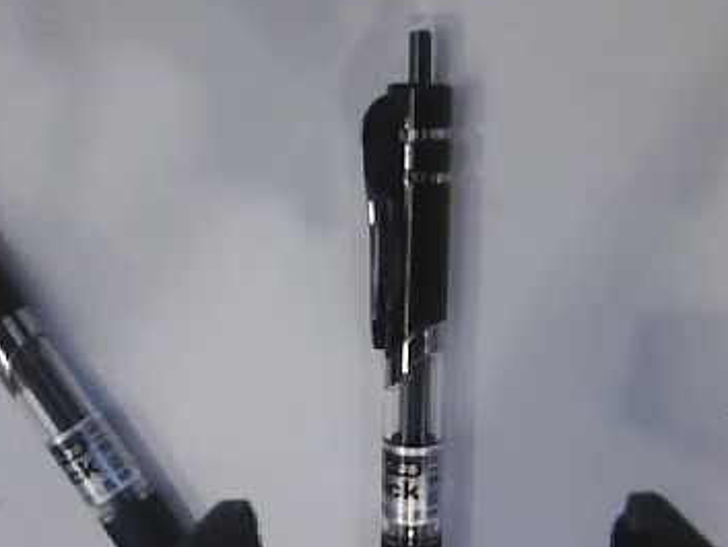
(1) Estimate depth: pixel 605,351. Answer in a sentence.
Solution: From the lens, pixel 605,351 is about 7.4 in away.
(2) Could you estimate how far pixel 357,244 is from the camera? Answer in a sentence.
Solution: The photo places pixel 357,244 at a depth of 7.5 in.
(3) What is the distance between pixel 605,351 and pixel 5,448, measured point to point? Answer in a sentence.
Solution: A straight line from pixel 605,351 to pixel 5,448 would be 4.7 in long.
